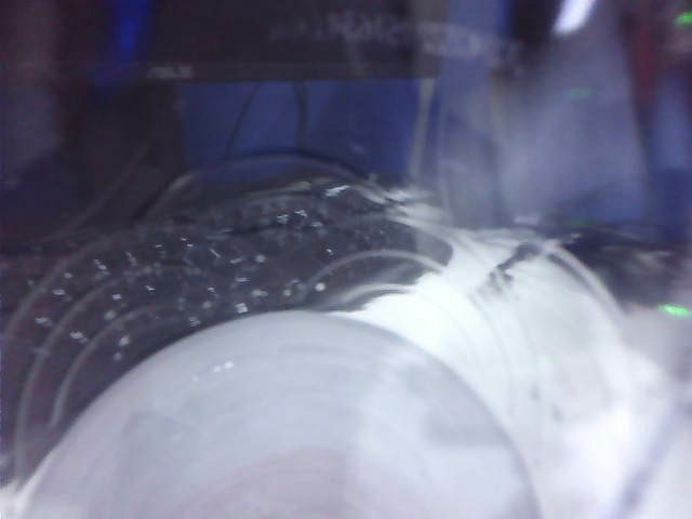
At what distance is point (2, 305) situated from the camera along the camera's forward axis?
248mm
